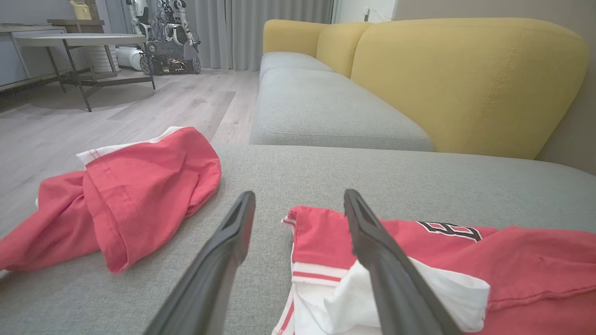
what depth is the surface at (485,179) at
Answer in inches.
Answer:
It's roughly 15.4in from the lens.
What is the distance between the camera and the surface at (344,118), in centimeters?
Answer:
About 69.7cm.
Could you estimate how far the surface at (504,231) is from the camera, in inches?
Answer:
The surface at (504,231) sits about 9.1in away.
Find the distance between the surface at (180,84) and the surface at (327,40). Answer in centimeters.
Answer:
Estimated: 155.4cm.
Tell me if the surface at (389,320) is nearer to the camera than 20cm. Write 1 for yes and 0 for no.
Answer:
1
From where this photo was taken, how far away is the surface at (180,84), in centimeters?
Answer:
235.0cm.
